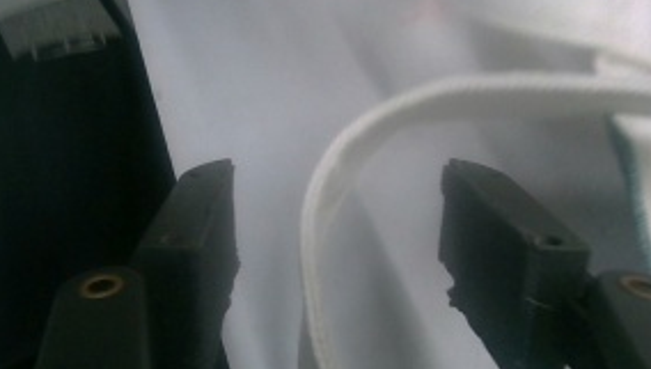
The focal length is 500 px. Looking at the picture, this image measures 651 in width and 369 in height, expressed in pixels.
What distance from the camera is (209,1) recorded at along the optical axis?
0.192 meters

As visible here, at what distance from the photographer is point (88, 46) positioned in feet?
1.145

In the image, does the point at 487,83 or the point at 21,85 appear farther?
the point at 21,85

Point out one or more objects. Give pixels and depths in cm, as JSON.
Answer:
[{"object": "loose strap", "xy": [406, 108], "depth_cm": 16.1}]

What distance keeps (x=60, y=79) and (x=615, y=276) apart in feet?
1.122

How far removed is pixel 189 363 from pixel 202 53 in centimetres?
13.3

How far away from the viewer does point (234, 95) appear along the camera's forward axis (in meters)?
0.172

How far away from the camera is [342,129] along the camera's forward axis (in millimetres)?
163

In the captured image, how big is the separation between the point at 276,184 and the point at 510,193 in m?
0.083

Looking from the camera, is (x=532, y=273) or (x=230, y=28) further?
(x=230, y=28)

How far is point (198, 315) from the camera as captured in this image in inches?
2.86

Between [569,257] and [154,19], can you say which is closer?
[569,257]

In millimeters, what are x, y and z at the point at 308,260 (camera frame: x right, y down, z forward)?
(-5, 21, 143)

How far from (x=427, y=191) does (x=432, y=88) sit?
0.034 m

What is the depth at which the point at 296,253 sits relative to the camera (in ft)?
0.481

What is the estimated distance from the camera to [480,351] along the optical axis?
13.2 cm

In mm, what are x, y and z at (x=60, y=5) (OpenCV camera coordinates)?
(-662, -447, 1190)

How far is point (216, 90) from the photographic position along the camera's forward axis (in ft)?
0.569
